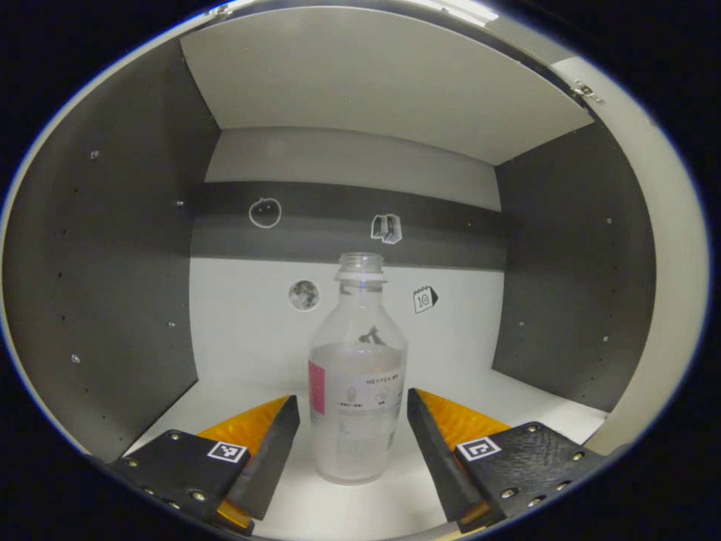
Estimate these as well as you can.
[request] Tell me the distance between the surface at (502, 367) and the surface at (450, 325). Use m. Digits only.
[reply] 0.162
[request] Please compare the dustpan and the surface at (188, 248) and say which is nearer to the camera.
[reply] Not in view
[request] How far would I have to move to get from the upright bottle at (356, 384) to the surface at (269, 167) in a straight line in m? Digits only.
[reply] 0.321
